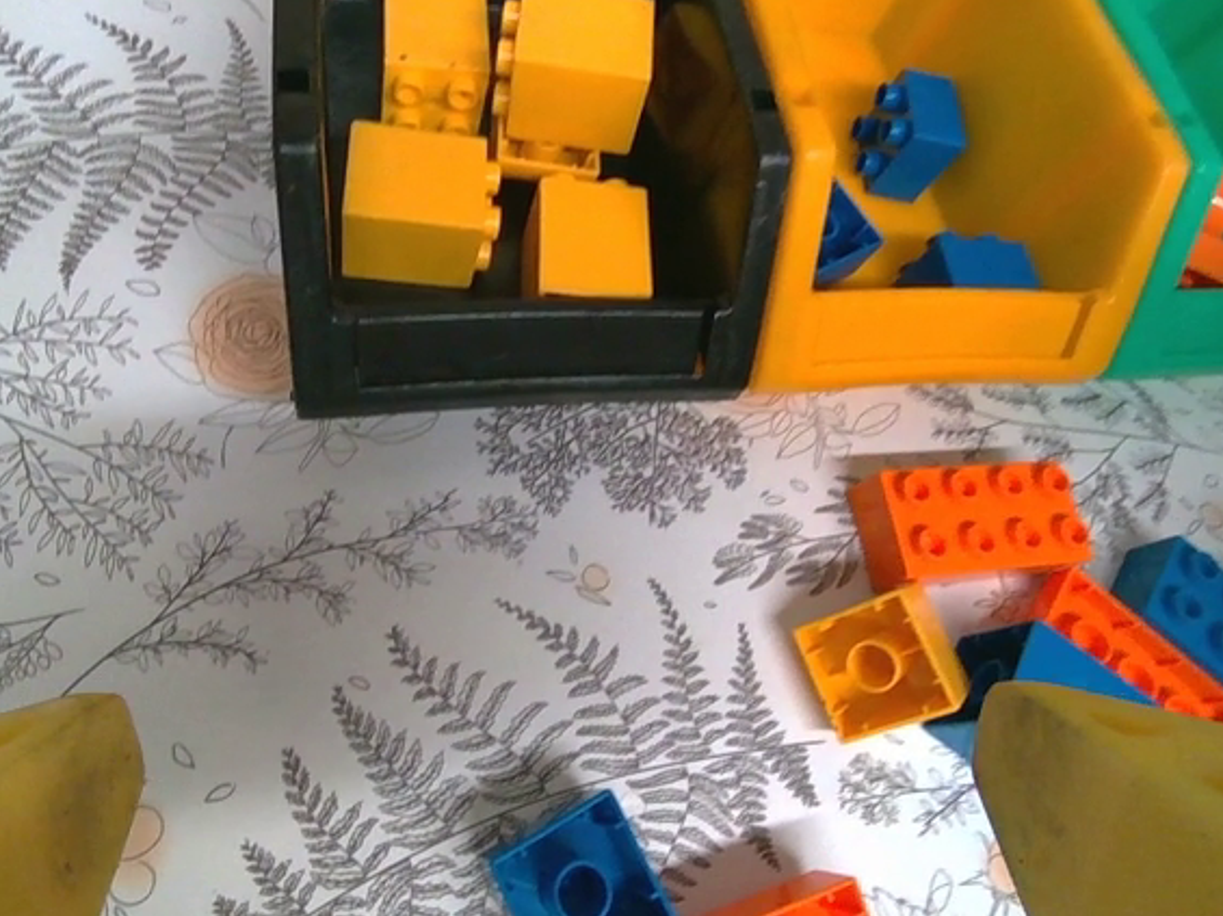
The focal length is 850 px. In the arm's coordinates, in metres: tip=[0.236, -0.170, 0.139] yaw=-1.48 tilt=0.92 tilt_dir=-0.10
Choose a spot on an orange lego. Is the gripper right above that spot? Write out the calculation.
Orange lego: pixel (934, 525)
Spot straight below the gripper: (435, 777)
Error right in the picture ≈ 0.136 m
Error up in the picture ≈ 0.064 m
Picture right, in the arm's axes = (cos(yaw), sin(yaw)) = (cos(-1.48), sin(-1.48)) = (0.091, -0.996)
Picture up, in the arm's axes = (-sin(yaw), cos(yaw)) = (0.996, 0.091)
Move = error right × picture right + error up × picture up = 0.136 × (0.091, -0.996) + 0.064 × (0.996, 0.091) = (0.076, -0.130) m
New position = tip + move = (0.236, -0.170) + (0.076, -0.130) = (0.312, -0.300) m
Distance to move = √(0.076² + (-0.130)²) = 0.151 m
Lined up (within 0.02 m)? 0.151 ≥ 0.02, so no
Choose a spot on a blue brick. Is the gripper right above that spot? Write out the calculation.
Blue brick: pixel (579, 878)
Spot straight below the gripper: (435, 777)
Error right in the picture ≈ 0.031 m
Error up in the picture ≈ -0.022 m
Picture right, in the arm's axes = (cos(yaw), sin(yaw)) = (cos(-1.48), sin(-1.48)) = (0.091, -0.996)
Picture up, in the arm's axes = (-sin(yaw), cos(yaw)) = (0.996, 0.091)
Move = error right × picture right + error up × picture up = 0.031 × (0.091, -0.996) + (-0.022) × (0.996, 0.091) = (-0.019, -0.033) m
New position = tip + move = (0.236, -0.170) + (-0.019, -0.033) = (0.217, -0.203) m
Distance to move = √((-0.019)² + (-0.033)²) = 0.038 m
Lined up (within 0.02 m)? 0.038 ≥ 0.02, so no
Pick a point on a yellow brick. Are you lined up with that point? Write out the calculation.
Yellow brick: pixel (418, 189)
Spot straight below the gripper: (435, 777)
Error right in the picture ≈ -0.015 m
Error up in the picture ≈ 0.146 m
Picture right, in the arm's axes = (cos(yaw), sin(yaw)) = (cos(-1.48), sin(-1.48)) = (0.091, -0.996)
Picture up, in the arm's axes = (-sin(yaw), cos(yaw)) = (0.996, 0.091)
Move = error right × picture right + error up × picture up = -0.015 × (0.091, -0.996) + 0.146 × (0.996, 0.091) = (0.144, 0.028) m
New position = tip + move = (0.236, -0.170) + (0.144, 0.028) = (0.380, -0.142) m
Distance to move = √(0.144² + 0.028²) = 0.147 m
Lined up (within 0.02 m)? 0.147 ≥ 0.02, so no
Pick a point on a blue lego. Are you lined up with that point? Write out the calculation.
Blue lego: pixel (910, 137)
Spot straight below the gripper: (435, 777)
Error right in the picture ≈ 0.147 m
Error up in the picture ≈ 0.195 m
Picture right, in the arm's axes = (cos(yaw), sin(yaw)) = (cos(-1.48), sin(-1.48)) = (0.091, -0.996)
Picture up, in the arm's axes = (-sin(yaw), cos(yaw)) = (0.996, 0.091)
Move = error right × picture right + error up × picture up = 0.147 × (0.091, -0.996) + 0.195 × (0.996, 0.091) = (0.208, -0.129) m
New position = tip + move = (0.236, -0.170) + (0.208, -0.129) = (0.444, -0.299) m
Distance to move = √(0.208² + (-0.129)²) = 0.245 m
Lined up (within 0.02 m)? 0.245 ≥ 0.02, so no
